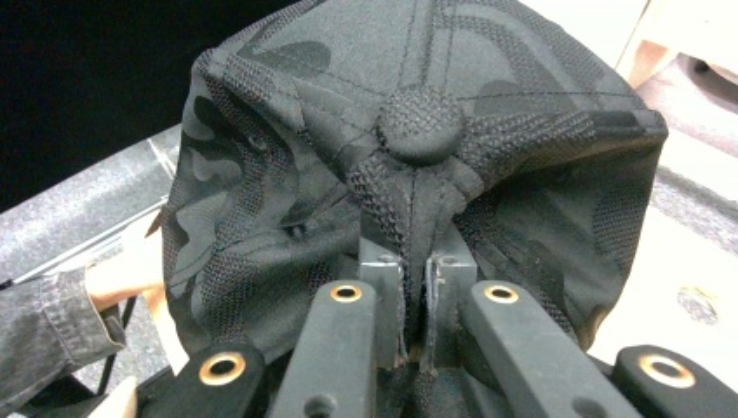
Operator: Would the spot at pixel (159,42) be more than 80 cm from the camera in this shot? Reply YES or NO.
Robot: YES
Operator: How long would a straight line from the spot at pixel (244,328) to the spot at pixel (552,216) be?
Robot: That's roughly 10.5 cm.
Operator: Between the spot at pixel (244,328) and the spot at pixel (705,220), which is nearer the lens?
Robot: It looks like the spot at pixel (244,328) is nearer.
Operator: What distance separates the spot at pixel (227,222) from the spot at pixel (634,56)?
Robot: ~162.3 cm
